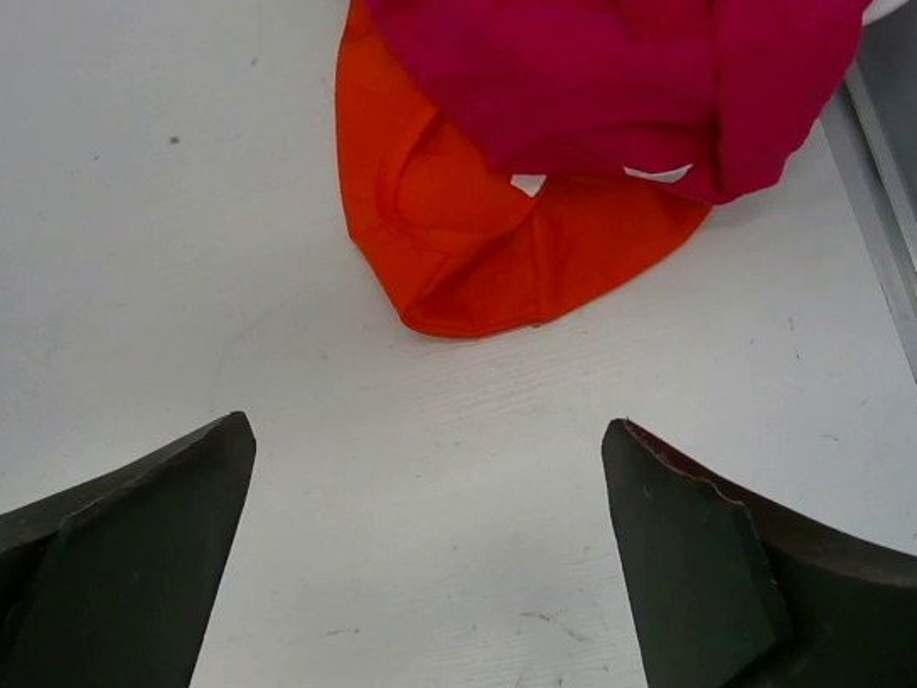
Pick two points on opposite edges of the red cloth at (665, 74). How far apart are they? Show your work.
Actual span ~ 21.2 cm
Opposite edges: (410, 74), (841, 74)
Span in pixels = 841 - 410 = 431 px
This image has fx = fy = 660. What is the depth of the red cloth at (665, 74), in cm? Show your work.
Distance = focal length * actual span / span in pixels = 660 * 21.2 / 431 = 32.5 cm
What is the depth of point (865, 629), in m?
0.059
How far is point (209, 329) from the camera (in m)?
0.409
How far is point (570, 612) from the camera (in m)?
0.361
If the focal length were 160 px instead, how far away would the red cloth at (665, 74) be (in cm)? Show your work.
Distance = focal length * actual span / span in pixels = 160 * 21.2 / 431 = 7.9 cm
